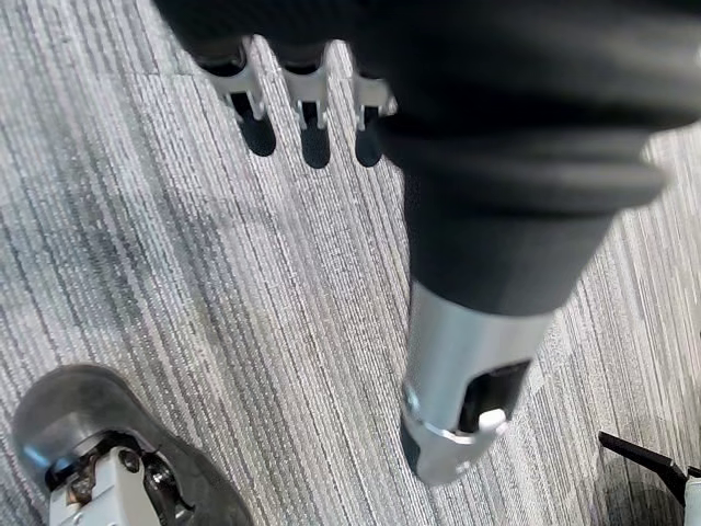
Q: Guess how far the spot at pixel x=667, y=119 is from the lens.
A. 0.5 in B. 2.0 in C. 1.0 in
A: B
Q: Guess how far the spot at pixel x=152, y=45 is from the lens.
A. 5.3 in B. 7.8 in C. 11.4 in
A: C
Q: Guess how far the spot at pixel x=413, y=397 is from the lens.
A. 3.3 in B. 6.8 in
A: A
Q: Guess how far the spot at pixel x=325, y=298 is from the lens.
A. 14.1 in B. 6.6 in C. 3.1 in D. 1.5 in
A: A
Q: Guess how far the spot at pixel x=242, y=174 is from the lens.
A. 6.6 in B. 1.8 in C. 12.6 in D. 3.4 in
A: C
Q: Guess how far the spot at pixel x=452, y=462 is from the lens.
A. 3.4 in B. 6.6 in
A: A
